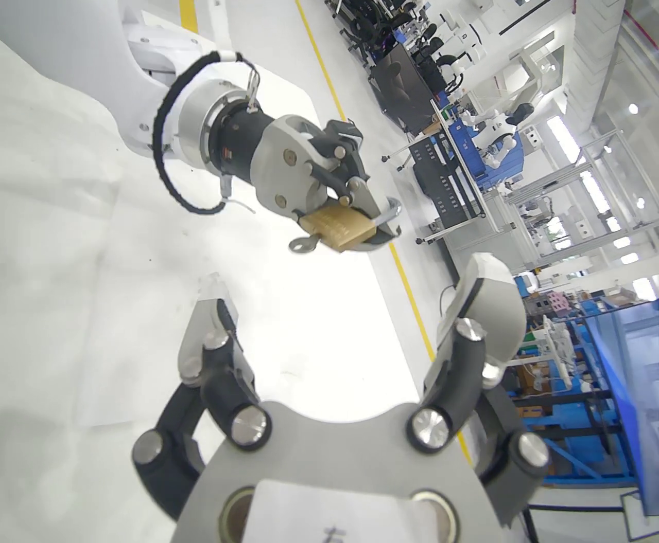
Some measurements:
Looking at this photo, would you say the padlock located at [337, 228] is nearer to the camera than pixel [573, 408]? Return JSON.
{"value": true}
Between pixel [368, 82] and pixel [574, 175], which is at greater depth? Return JSON.
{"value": "pixel [368, 82]"}
Checking: how far is pixel [129, 320] from my camera right now? Give it in meters. Return JSON.
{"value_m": 0.24}
Estimate the camera's range to pixel [284, 263]. Give it in meters. Return JSON.
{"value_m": 0.42}
Is it pixel [602, 277] or pixel [604, 411] that's closer to the camera? Return JSON.
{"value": "pixel [604, 411]"}
